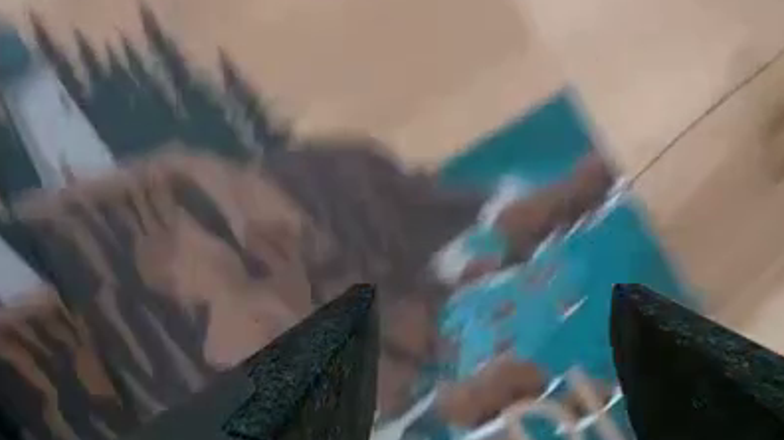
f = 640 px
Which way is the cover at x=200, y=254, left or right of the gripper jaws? Left.
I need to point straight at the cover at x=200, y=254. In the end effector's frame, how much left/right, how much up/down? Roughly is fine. Left by 9 cm and down by 3 cm.
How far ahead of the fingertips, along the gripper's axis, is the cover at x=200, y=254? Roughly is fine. Approximately 8 cm.
